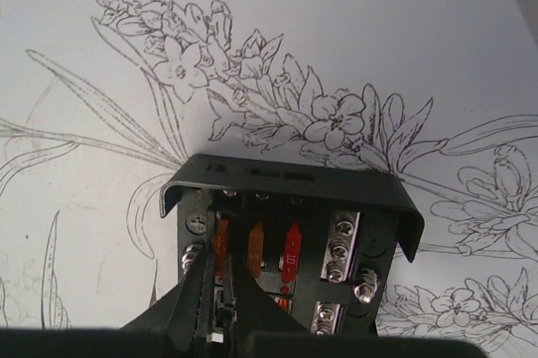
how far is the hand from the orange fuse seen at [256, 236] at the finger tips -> 2.2 centimeters.
